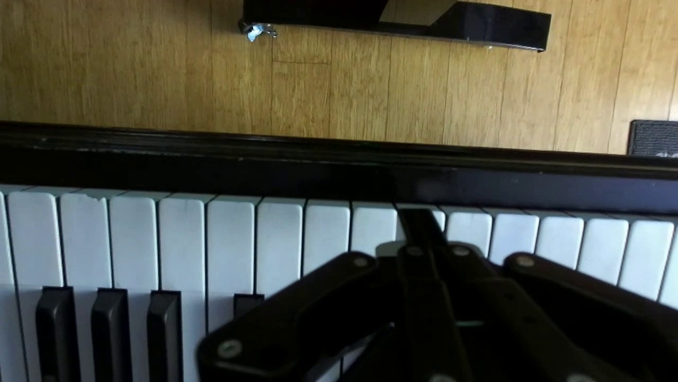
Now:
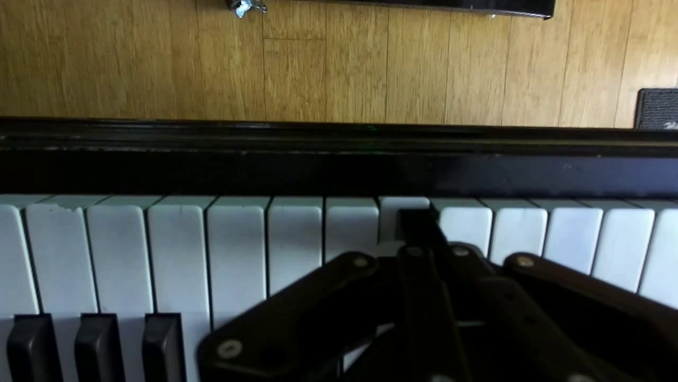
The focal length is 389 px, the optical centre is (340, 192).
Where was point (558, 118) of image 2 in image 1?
[552, 144]
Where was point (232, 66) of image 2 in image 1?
[242, 86]
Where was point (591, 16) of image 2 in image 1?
[584, 50]
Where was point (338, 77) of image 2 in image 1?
[342, 99]
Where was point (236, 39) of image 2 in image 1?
[247, 61]
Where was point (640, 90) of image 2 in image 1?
[632, 121]
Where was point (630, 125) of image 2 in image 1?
[623, 153]
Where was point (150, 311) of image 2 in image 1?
[155, 288]
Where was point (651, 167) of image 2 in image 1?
[587, 184]
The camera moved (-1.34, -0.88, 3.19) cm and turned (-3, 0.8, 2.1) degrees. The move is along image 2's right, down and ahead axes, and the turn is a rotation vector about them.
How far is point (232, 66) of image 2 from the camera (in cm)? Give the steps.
In image 1: (242, 86)
Lens distortion: small
With the camera's turn undone = (242, 86) rotated by (3, -0.8, -2.1) degrees = (230, 67)
Disparity in x = 230 - 232 = -2 px, too small to triangulate
Estimated depth: about 83.6 cm
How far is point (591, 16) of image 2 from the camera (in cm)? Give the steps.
In image 1: (584, 50)
Lens distortion: small
With the camera's turn undone = (584, 50) rotated by (3, -0.8, -2.1) degrees = (576, 19)
Disparity in x = 576 - 591 = -15 px
Pixels from centre = 576 - 340 = 236 px
Depth = (focal length * move right - pixels from centre * move ahead) / disparity = (389 * (-1.34) - 236 * 3.19) / (-15) = (-521.26 - 752.84) / (-15) = -1274.1 / (-15) = 84.9 cm
